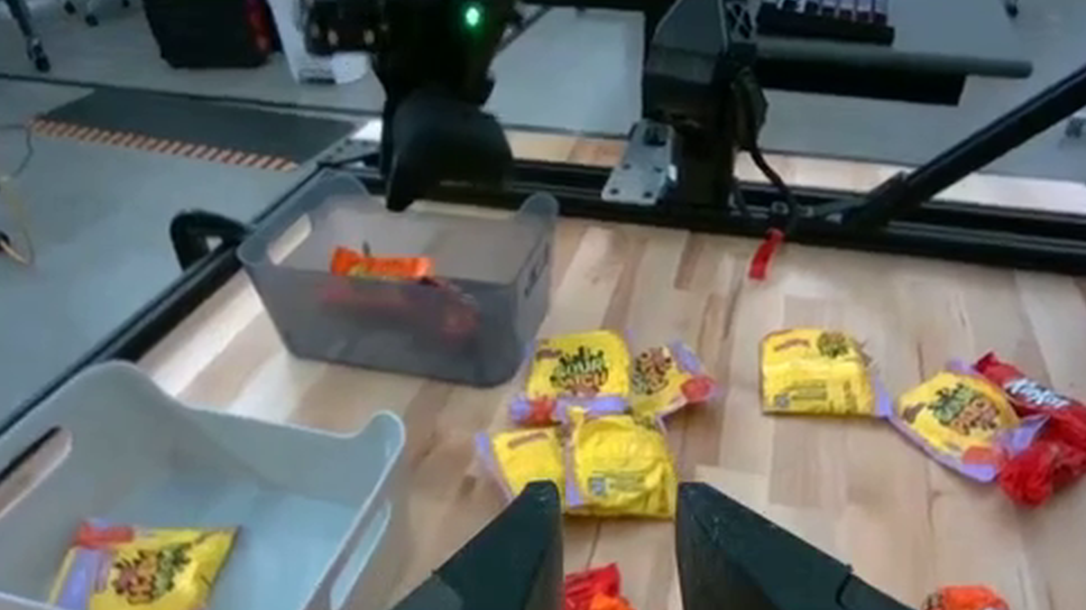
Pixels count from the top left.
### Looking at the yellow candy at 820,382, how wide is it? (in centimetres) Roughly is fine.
7 cm.

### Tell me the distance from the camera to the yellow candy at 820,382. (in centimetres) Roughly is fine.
47 cm.

